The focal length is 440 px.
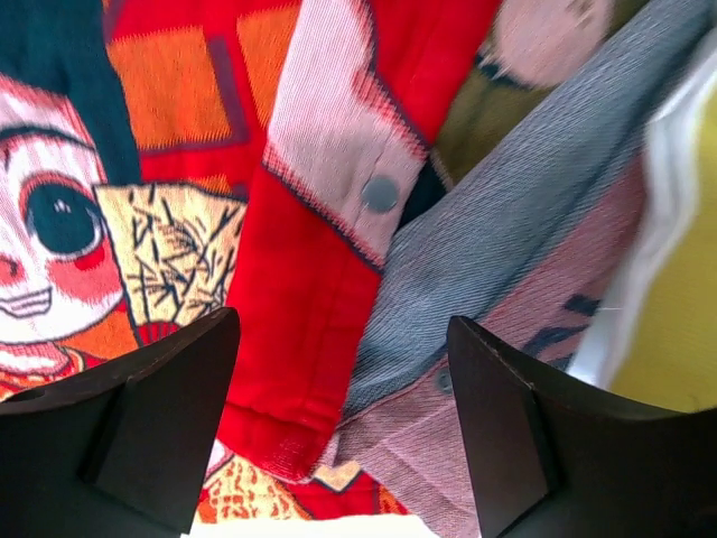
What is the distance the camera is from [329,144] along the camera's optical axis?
0.168 metres

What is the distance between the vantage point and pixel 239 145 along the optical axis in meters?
0.180

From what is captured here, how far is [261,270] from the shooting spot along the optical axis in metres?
0.184

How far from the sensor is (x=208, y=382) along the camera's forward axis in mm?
125

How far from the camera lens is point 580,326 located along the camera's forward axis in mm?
185

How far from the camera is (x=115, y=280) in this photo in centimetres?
21.6

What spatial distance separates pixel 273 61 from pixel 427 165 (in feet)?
0.230

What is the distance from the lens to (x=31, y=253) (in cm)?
21.4

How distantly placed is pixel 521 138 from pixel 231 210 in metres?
0.122

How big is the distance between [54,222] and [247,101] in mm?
113

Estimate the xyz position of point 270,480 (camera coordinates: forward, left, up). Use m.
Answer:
(0.263, 0.053, -0.124)

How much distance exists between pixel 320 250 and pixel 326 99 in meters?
0.058

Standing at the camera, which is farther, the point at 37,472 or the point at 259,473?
the point at 259,473

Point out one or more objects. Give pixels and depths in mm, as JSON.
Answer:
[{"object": "snap button", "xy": [380, 194], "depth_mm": 173}]

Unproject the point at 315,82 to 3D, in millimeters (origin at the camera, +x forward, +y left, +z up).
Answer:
(162, 16, 71)

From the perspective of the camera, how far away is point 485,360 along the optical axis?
0.104 meters

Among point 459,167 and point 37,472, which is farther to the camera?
point 459,167

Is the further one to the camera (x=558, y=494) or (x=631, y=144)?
(x=631, y=144)
